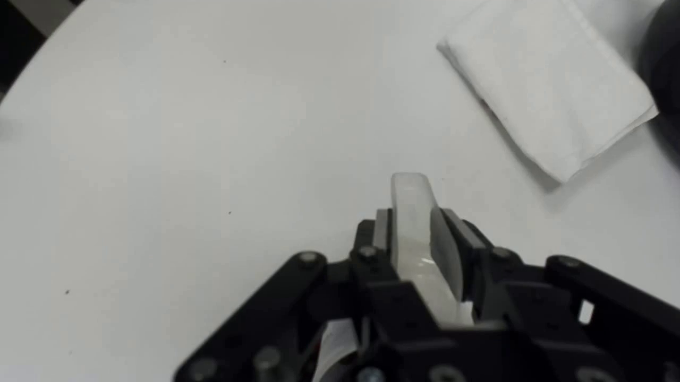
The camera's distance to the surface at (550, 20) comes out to 35.9 cm.
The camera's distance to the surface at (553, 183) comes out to 37.0 cm.
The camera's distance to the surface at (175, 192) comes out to 29.8 cm.
